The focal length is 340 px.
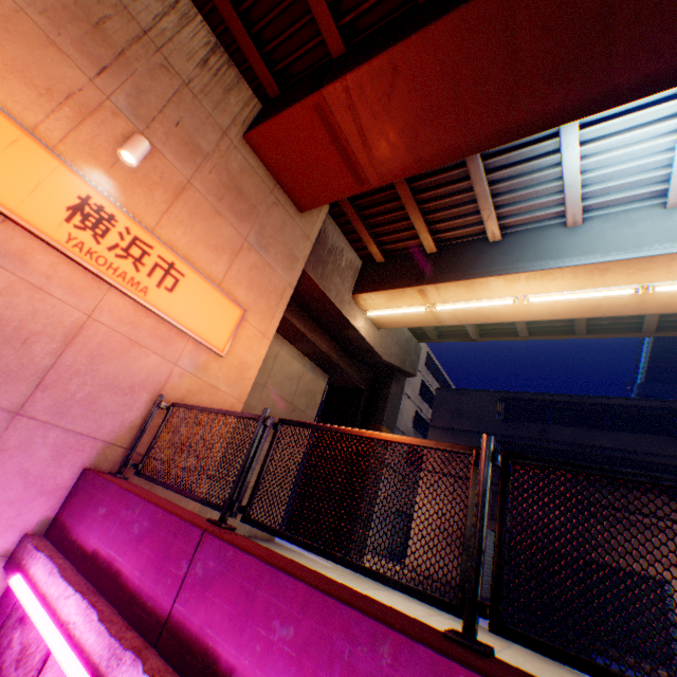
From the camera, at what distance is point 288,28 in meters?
6.75

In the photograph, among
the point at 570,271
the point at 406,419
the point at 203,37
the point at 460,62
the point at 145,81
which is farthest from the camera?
the point at 406,419

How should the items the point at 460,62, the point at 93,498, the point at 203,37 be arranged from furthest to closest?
the point at 203,37 > the point at 460,62 > the point at 93,498

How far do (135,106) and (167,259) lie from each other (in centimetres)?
248

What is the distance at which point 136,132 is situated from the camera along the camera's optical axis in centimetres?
551

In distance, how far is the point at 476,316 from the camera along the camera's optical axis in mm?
10258

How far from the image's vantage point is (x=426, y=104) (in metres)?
5.67

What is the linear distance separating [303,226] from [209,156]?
275 centimetres

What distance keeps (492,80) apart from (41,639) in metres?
8.85

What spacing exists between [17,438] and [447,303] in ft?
31.4

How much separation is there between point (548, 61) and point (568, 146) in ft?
8.26

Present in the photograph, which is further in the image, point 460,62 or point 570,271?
point 570,271

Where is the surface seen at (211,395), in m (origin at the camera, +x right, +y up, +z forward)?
(-2.43, -1.08, 6.45)

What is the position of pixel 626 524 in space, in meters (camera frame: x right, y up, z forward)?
(14.16, -9.12, 16.62)

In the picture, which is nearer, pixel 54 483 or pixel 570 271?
pixel 54 483

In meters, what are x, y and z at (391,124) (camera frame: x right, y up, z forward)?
(0.97, 3.87, 6.12)

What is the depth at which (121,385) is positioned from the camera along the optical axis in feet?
17.1

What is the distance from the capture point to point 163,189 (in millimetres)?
5832

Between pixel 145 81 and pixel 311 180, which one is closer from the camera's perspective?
pixel 145 81

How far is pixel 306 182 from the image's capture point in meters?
7.78

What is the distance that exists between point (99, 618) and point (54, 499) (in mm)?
2405

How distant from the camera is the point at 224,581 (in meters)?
2.69

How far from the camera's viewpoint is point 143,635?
111 inches
